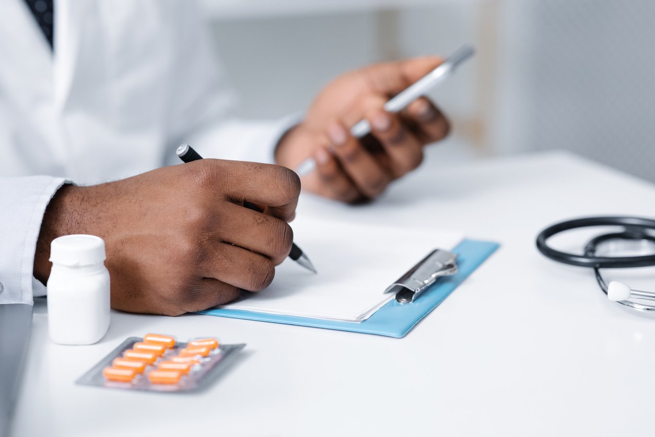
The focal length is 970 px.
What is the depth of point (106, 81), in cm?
100.4
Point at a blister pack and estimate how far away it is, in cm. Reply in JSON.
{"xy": [161, 364], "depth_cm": 58.0}
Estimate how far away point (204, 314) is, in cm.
67.7
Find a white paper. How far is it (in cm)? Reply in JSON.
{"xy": [344, 270], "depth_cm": 74.8}
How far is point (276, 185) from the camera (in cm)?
66.3
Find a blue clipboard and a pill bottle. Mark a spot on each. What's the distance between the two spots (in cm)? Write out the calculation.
Blue clipboard: at (392, 310), depth ≈ 67.3 cm
Pill bottle: at (79, 291), depth ≈ 60.5 cm
Difference in the image plane ≈ 20.1 cm
Depth difference = 67.3 − 60.5 = 6.8 cm
Distance = √(difference in the image plane² + depth difference²) = √(20.1² + 6.8²) = 21.2 cm
